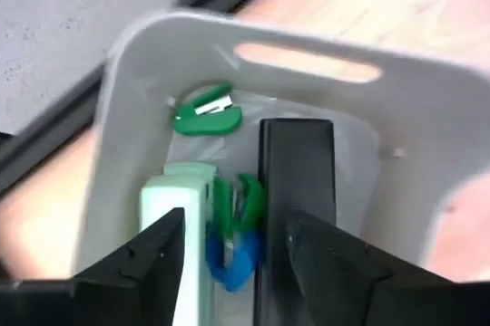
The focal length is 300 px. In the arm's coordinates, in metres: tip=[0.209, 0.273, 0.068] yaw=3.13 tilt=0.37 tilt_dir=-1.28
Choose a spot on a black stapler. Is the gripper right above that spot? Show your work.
Black stapler: pixel (297, 181)
Where the gripper would land: (236, 201)
Error right in the image: about 0.027 m
Error up in the image: about 0.012 m
Image right, in the arm's axes = (cos(yaw), sin(yaw)) = (cos(3.13), sin(3.13)) = (-1.000, 0.012)
Image up, in the arm's axes = (-sin(yaw), cos(yaw)) = (-0.012, -1.000)
Move = error right * image right + error up * image up = 0.027 * (-1.000, 0.012) + 0.012 * (-0.012, -1.000) = (-0.027, -0.012) m
New position = tip + move = (0.209, 0.273) + (-0.027, -0.012) = (0.182, 0.261) m
Length of the move = sqrt((-0.027)^2 + (-0.012)^2) = 0.030 m
Lined up (within 0.02 m)? 0.030 >= 0.02, so no
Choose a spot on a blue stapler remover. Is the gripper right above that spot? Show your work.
Blue stapler remover: pixel (230, 258)
Where the gripper would land: (236, 201)
Error right in the image: about -0.003 m
Error up in the image: about -0.024 m
Image right, in the arm's axes = (cos(yaw), sin(yaw)) = (cos(3.13), sin(3.13)) = (-1.000, 0.012)
Image up, in the arm's axes = (-sin(yaw), cos(yaw)) = (-0.012, -1.000)
Move = error right * image right + error up * image up = -0.003 * (-1.000, 0.012) + (-0.024) * (-0.012, -1.000) = (0.003, 0.024) m
New position = tip + move = (0.209, 0.273) + (0.003, 0.024) = (0.212, 0.297) m
Length of the move = sqrt(0.003^2 + 0.024^2) = 0.024 m
Lined up (within 0.02 m)? 0.024 >= 0.02, so no
